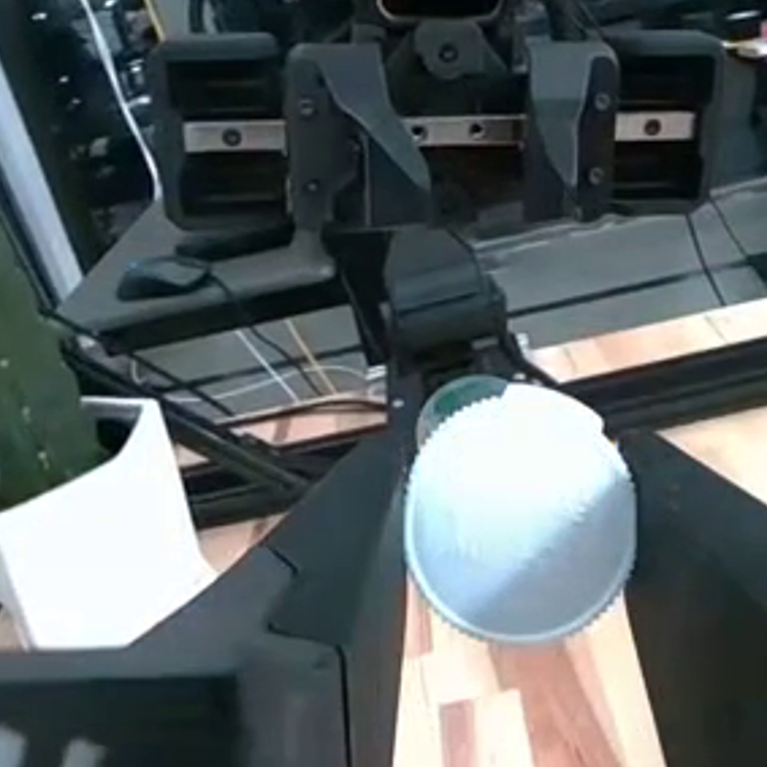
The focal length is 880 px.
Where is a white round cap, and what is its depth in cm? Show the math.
Location: (519, 513)
Edge pixels: (520, 386), (520, 643)
Span in pixels = 643 - 386 = 257 px
True span ~ 2.6 cm
Depth = focal length * true span / span in pixels = 880 * 2.6 / 257 = 8.9 cm
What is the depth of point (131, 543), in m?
0.510
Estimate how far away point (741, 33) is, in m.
2.660
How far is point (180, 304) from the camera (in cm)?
99.2
